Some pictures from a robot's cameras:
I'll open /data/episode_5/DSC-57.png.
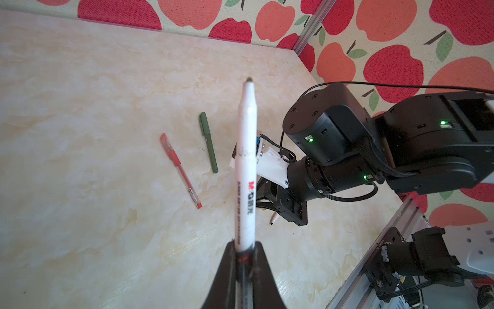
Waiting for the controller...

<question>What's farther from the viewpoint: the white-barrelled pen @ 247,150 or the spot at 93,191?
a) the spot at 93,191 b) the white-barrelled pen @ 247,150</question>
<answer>a</answer>
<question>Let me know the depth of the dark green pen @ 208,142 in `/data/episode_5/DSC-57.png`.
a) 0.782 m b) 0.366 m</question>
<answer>b</answer>
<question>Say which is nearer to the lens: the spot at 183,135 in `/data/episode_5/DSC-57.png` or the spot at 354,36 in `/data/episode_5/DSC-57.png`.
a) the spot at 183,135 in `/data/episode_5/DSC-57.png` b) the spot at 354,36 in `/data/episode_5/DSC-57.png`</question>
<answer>a</answer>
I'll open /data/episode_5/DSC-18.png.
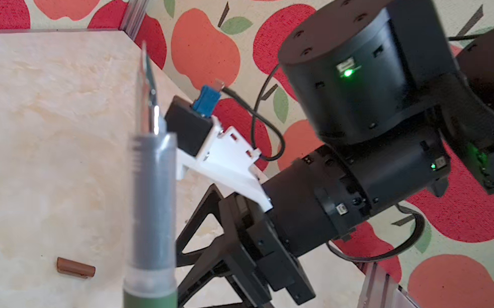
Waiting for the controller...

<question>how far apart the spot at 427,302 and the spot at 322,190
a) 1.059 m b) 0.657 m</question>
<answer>b</answer>
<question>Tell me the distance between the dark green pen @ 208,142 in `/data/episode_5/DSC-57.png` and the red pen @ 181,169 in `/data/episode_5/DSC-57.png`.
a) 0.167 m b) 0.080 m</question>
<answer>b</answer>
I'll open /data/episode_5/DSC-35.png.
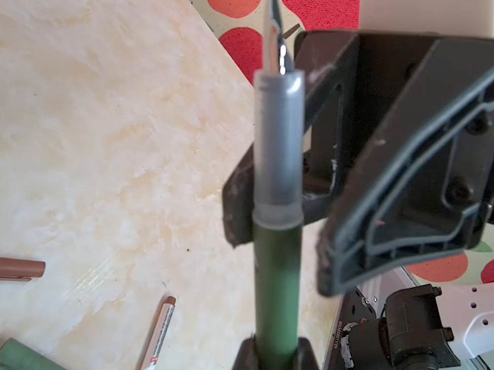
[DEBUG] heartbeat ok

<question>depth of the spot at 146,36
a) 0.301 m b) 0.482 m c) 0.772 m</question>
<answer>b</answer>
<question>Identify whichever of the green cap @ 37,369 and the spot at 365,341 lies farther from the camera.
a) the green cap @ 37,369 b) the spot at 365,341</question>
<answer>b</answer>
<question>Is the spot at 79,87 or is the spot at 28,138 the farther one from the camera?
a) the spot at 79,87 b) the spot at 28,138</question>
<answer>a</answer>
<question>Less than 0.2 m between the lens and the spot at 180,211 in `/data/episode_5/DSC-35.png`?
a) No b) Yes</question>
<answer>a</answer>
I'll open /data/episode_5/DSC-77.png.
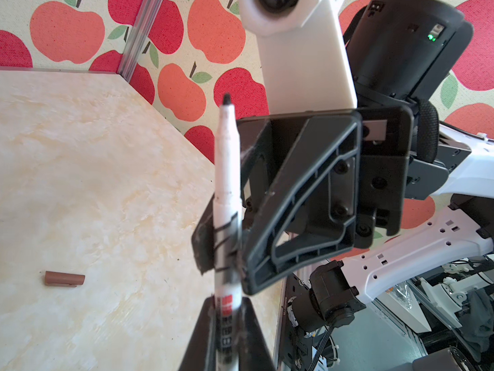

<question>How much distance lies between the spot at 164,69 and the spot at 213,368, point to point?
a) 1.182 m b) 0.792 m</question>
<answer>b</answer>
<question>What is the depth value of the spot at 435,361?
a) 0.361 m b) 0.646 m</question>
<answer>b</answer>
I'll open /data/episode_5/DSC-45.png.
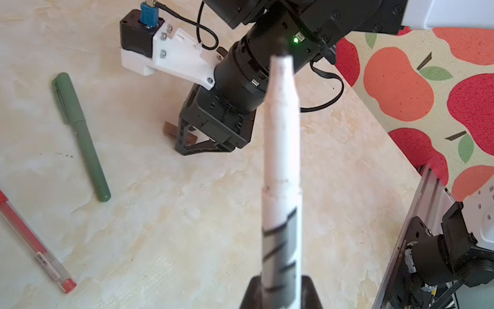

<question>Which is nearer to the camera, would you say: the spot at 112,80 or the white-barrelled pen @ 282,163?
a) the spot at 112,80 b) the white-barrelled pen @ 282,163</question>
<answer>b</answer>
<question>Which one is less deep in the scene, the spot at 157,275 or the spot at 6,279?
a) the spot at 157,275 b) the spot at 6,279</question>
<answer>b</answer>
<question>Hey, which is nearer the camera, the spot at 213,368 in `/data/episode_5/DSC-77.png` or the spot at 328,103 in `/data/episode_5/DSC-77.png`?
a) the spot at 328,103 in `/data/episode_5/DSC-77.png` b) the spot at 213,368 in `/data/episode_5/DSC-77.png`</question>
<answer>b</answer>
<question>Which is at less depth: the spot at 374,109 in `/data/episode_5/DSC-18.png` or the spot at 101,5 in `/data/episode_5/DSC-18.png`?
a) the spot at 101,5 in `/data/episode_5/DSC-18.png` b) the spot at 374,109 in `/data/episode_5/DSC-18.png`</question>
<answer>b</answer>
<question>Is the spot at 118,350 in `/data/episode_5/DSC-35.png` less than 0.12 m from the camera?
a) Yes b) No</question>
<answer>b</answer>
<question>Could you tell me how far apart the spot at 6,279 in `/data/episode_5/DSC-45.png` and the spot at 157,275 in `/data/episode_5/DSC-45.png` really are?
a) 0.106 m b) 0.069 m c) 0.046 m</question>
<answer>a</answer>
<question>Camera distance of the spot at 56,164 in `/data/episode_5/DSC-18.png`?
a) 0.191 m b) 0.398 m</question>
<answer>b</answer>
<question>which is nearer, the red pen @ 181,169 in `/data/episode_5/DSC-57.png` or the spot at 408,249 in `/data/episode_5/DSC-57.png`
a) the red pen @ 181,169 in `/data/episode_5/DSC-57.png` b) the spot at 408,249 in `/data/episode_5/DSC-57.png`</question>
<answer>a</answer>
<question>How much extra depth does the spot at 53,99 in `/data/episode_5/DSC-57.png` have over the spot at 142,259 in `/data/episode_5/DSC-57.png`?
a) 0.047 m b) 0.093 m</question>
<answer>a</answer>
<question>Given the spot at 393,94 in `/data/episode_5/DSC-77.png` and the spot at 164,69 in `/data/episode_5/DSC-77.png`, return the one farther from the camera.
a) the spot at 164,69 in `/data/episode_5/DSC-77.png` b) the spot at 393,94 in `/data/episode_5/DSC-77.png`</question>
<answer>a</answer>
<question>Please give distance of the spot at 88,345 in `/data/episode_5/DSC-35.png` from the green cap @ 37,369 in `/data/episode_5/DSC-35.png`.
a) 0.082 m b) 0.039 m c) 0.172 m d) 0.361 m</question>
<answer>b</answer>
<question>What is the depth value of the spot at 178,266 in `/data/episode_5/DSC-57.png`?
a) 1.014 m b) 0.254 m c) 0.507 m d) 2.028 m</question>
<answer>b</answer>
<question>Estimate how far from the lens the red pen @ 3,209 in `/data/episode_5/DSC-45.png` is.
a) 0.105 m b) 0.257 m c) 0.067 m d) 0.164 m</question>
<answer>b</answer>
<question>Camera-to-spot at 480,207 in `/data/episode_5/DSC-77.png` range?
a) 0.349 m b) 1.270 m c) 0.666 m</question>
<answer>a</answer>
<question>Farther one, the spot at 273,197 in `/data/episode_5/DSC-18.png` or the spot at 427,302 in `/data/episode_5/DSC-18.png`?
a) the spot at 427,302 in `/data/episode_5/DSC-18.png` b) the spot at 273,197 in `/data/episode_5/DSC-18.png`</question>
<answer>a</answer>
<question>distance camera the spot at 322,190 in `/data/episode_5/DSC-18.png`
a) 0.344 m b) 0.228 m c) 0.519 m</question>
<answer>b</answer>
